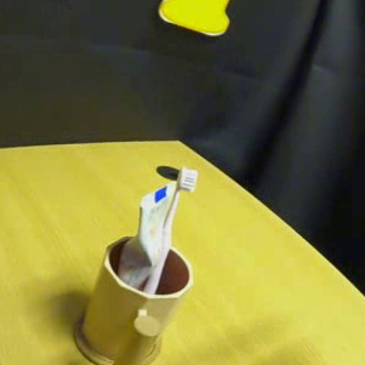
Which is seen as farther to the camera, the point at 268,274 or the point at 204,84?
the point at 204,84

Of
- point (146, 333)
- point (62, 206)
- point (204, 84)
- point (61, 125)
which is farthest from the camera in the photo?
point (204, 84)

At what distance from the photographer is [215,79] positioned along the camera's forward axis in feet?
2.62

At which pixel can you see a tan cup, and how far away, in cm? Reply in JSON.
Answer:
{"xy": [120, 309], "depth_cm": 29.2}

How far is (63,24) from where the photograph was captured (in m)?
0.53

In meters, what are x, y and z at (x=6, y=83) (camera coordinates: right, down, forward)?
(-0.248, -0.180, 0.530)

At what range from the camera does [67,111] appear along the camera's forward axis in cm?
63.2

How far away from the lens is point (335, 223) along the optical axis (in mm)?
983

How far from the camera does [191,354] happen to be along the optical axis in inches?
14.17

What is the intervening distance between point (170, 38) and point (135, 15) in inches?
3.57

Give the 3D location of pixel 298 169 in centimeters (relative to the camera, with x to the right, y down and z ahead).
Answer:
(30.9, -4.9, 99.0)

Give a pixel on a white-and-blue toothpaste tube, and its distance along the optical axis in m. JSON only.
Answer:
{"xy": [149, 229], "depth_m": 0.298}

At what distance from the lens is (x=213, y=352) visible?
14.67 inches

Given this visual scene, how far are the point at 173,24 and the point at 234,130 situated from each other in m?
0.35

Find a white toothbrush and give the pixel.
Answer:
(189, 179)

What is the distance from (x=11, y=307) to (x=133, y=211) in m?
0.27

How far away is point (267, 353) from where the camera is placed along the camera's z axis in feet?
1.31

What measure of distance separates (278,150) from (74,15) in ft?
2.07

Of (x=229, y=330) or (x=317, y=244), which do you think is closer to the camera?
(x=229, y=330)

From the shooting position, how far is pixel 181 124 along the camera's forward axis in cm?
81.6
